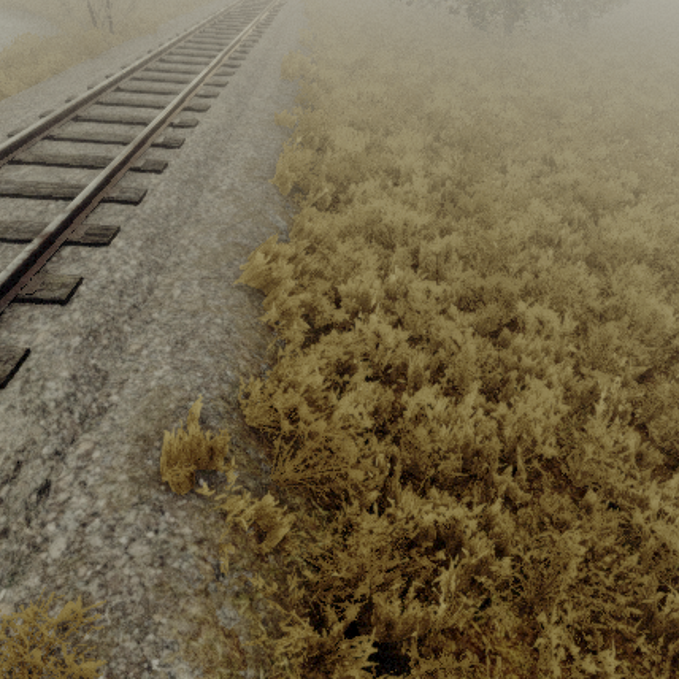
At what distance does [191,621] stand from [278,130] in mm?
8040

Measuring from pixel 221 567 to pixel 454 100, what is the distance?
11.9 meters

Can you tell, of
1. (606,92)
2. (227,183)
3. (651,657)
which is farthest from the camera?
(606,92)

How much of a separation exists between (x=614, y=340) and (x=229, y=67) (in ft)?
36.4

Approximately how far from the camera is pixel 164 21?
1810 centimetres

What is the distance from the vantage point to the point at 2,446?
3190mm

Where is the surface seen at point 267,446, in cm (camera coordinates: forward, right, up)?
(386, -54, -77)

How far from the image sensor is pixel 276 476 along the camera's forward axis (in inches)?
145

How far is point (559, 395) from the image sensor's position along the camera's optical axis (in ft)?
14.6

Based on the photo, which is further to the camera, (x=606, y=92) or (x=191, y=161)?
(x=606, y=92)

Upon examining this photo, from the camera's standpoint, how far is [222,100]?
9.54m

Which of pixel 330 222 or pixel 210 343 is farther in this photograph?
pixel 330 222

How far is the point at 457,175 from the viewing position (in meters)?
8.17

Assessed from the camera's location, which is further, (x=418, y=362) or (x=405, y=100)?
(x=405, y=100)

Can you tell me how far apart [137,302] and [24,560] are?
91.2 inches

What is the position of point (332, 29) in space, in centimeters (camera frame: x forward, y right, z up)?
(1967, -30, 1277)

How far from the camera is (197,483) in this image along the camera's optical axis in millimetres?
3323

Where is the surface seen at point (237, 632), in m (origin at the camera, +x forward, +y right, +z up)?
(2.89, -0.55, -1.55)

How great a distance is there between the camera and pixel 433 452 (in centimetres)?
407

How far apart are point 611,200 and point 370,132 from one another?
4.55 meters

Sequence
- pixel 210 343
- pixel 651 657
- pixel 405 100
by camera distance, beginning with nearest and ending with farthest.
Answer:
pixel 651 657
pixel 210 343
pixel 405 100

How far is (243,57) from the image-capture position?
1262 cm

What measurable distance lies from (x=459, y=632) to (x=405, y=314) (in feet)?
9.63
